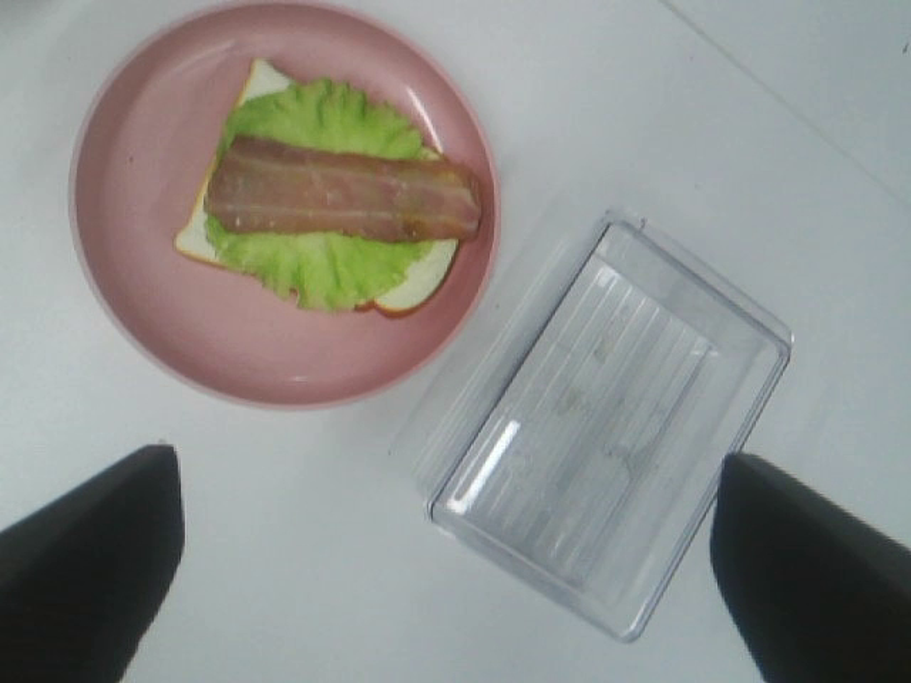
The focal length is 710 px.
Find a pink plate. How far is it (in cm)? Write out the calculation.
Position in the image: (235, 340)
Endpoints: (73, 204), (497, 204)
Size in the image = 497 − 73 = 424 px
Real size ≈ 20.1 cm
Distance from the camera = focal length × real size / size in the image = 710 × 20.1 / 424 = 33.7 cm
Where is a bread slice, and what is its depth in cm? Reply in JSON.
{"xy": [429, 271], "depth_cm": 37.0}
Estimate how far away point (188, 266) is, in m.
0.355
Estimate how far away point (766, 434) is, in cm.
44.9
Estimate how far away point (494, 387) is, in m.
0.402
